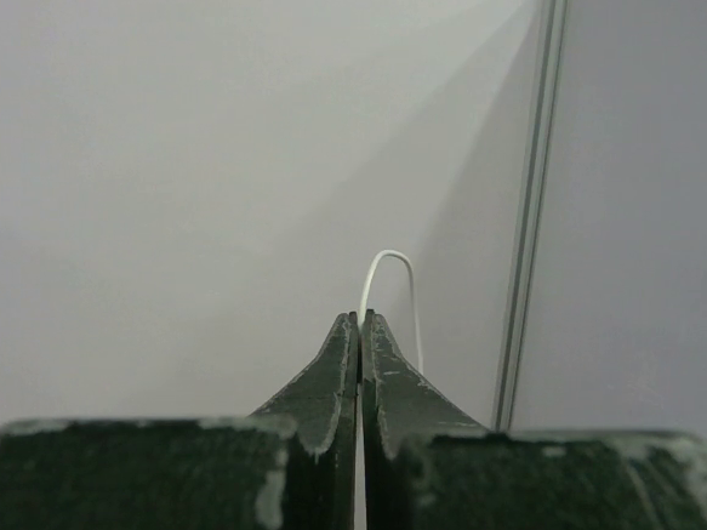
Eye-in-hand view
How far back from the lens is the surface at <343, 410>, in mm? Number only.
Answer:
84
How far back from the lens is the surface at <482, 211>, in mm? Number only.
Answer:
774
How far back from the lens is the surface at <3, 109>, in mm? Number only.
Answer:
347
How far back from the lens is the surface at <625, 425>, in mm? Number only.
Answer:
799
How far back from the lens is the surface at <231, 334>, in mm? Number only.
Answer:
514
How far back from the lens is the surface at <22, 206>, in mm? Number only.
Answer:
368
